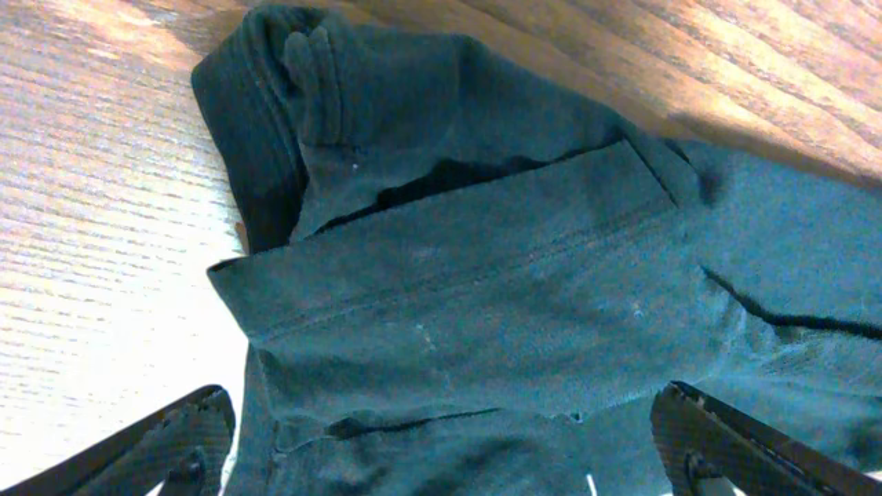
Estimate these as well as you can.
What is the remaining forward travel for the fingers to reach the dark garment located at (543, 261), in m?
0.053

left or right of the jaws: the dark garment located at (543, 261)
right

